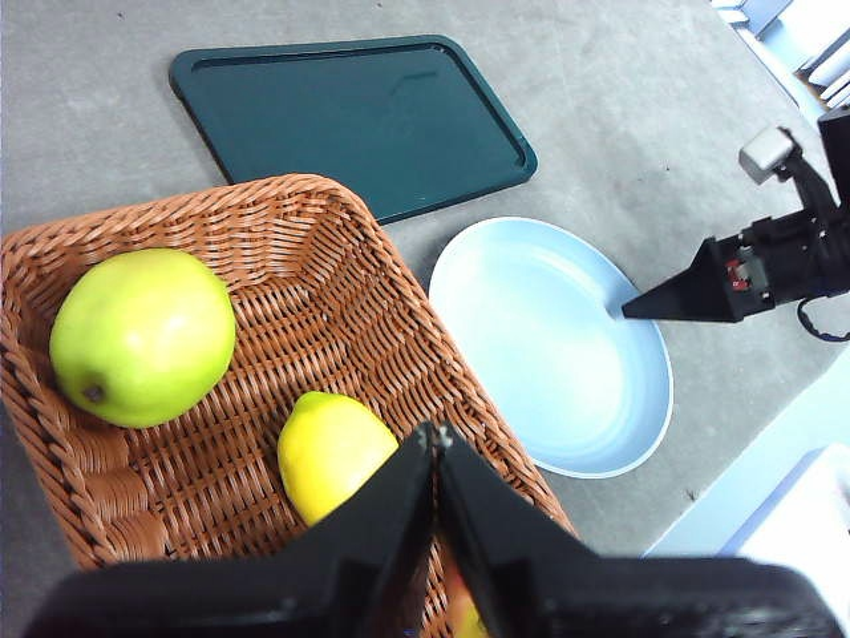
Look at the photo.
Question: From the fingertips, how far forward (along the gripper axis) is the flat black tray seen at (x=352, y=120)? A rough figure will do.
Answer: 38 centimetres

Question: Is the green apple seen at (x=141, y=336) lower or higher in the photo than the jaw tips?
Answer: higher

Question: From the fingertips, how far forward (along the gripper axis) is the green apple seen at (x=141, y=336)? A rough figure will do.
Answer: 11 centimetres

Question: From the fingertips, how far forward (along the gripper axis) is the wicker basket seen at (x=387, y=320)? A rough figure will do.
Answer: 21 centimetres

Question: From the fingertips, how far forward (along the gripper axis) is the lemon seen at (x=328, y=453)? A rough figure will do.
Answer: 12 centimetres

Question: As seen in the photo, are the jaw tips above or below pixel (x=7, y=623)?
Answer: above

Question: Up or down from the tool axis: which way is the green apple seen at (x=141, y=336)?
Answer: down

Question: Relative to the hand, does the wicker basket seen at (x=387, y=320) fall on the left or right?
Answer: left

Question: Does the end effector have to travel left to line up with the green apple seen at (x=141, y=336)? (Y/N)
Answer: Y

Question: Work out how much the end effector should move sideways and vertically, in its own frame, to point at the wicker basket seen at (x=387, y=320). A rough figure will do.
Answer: left 3 centimetres / down 5 centimetres

